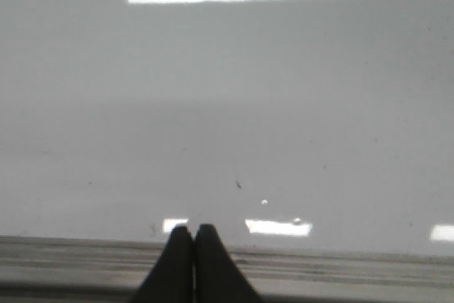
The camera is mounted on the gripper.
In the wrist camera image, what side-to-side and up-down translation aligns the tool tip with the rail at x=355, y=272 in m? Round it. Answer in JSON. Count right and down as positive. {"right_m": 0.06, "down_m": 0.03}
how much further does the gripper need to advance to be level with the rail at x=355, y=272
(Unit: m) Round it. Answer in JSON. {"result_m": 0.03}
